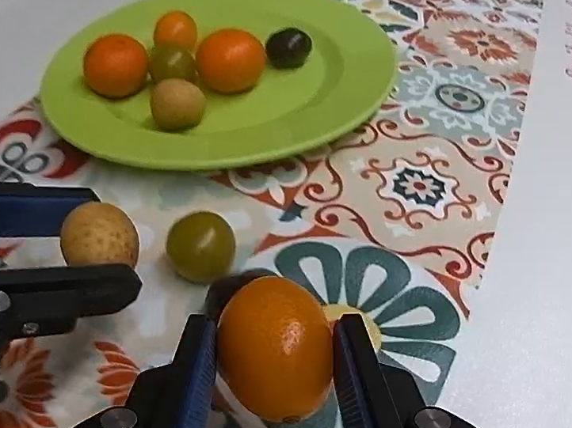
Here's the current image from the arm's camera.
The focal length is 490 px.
Quick one: is the orange @ x=277, y=346 farther from the lens than the green plate @ x=347, y=84, or closer?
Closer.
The green plate @ x=347, y=84 stays put; if you carried the green tomato @ x=200, y=246 there, would you move it right or left across the image?
Right.
Given the location of the green tomato @ x=200, y=246, what camera-frame translation (left/right, up/down, forward/back) would bring the orange @ x=277, y=346 to it? (Unit: m) A rough figure will do.
Left 0.03 m / up 0.02 m / forward 0.07 m.
Suppose the fingers open to 0.064 m. Is the green tomato @ x=200, y=246 too wide to slip between them? Answer yes or no.
No.
From the green plate @ x=347, y=84, which vertical direction in the image leads to the orange @ x=277, y=346? Say up or down.
Down.
